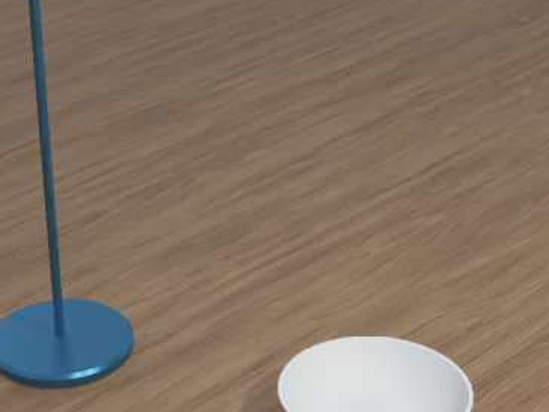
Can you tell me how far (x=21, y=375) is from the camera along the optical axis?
118.3 cm

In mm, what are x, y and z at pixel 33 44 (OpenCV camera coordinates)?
(-191, -129, 1102)

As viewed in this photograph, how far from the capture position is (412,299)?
131.9cm

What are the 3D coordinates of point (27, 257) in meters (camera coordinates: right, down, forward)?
(-0.246, 0.051, 1.384)

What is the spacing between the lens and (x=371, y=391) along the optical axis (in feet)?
3.865

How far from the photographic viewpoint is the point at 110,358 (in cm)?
120.2

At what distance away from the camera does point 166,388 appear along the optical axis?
3.898 feet

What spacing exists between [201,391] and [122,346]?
0.280ft

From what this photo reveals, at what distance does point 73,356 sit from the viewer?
3.950 feet

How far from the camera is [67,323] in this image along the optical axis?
1251 mm

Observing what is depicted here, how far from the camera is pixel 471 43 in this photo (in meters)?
1.900

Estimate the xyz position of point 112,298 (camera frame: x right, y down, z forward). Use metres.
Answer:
(-0.153, 0.087, 1.317)

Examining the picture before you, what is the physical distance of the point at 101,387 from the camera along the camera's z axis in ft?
3.900
